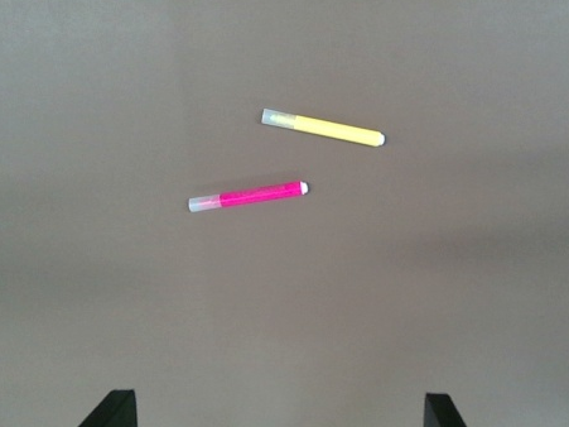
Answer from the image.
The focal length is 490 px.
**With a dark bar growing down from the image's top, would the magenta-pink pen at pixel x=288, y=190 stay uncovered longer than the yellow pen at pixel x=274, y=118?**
Yes.

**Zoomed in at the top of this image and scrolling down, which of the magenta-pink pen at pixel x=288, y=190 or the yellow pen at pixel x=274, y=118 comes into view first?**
The yellow pen.

